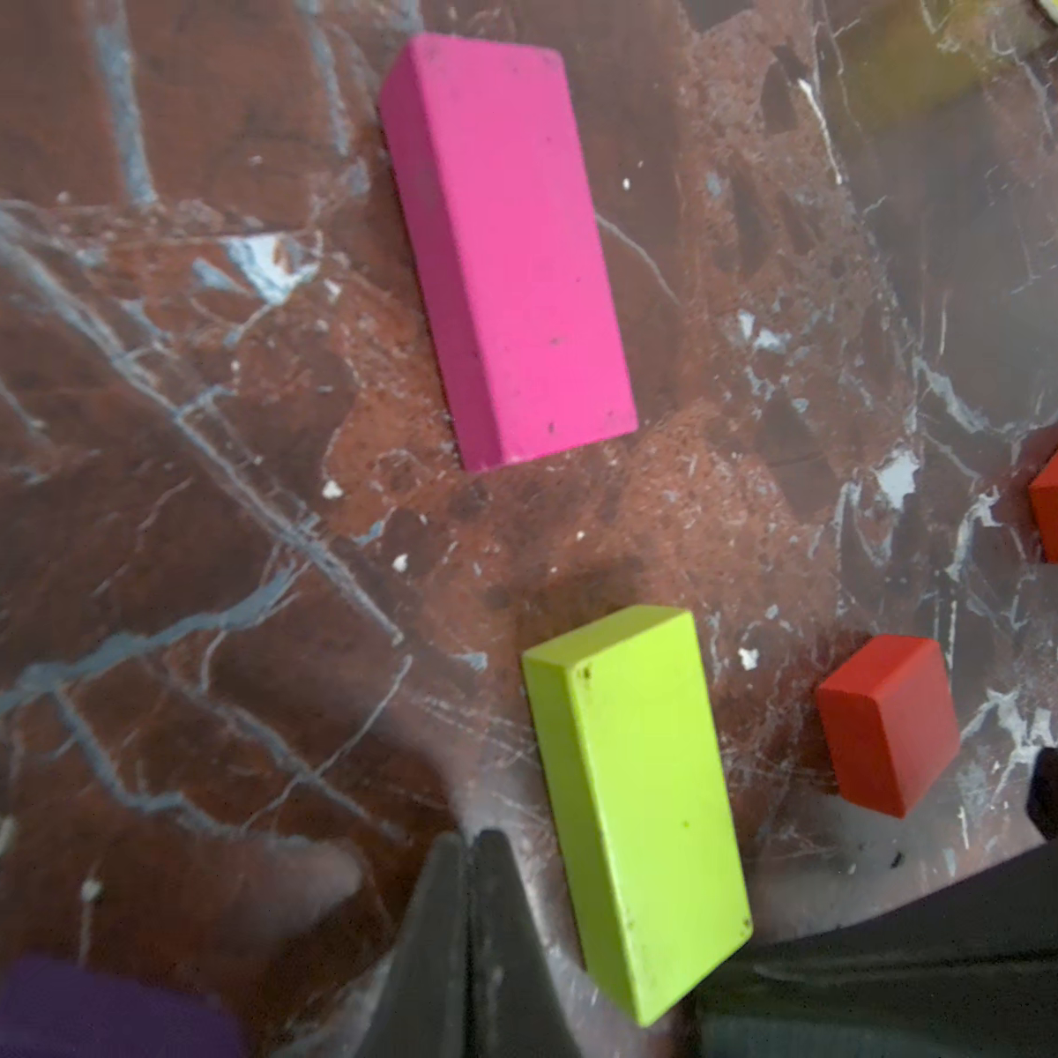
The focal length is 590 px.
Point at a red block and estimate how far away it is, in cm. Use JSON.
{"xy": [883, 699], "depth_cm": 13.6}
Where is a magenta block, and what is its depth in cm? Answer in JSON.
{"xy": [478, 119], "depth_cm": 8.9}
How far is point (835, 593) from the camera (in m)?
0.152
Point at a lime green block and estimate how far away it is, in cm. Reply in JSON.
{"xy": [619, 696], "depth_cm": 9.7}
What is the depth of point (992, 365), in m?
0.198
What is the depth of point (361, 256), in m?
0.096
